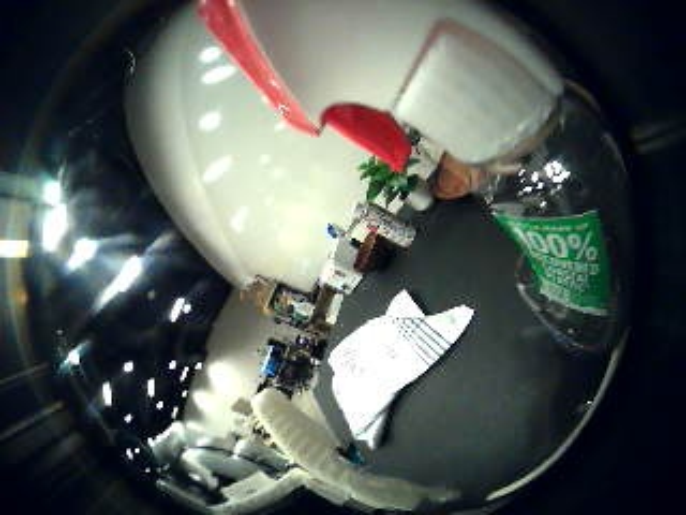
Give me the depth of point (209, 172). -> About 88.4cm
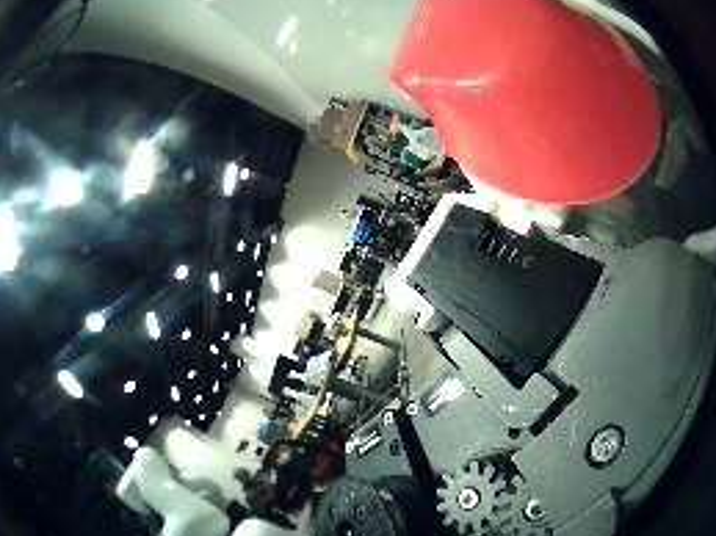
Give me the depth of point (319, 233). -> About 602.7cm
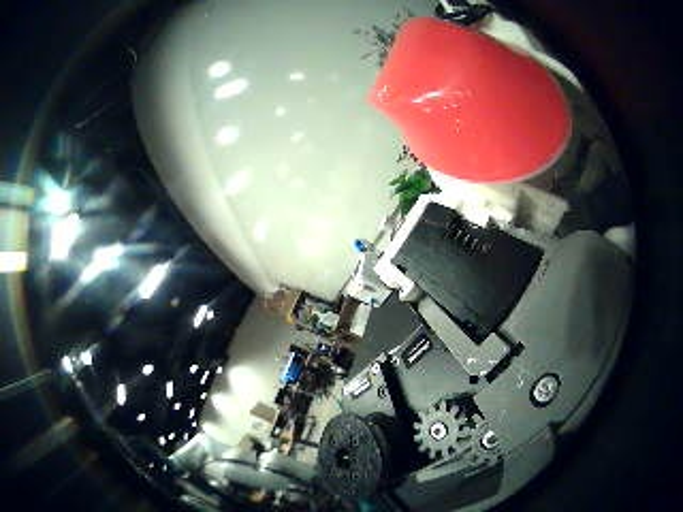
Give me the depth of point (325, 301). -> About 250.5cm
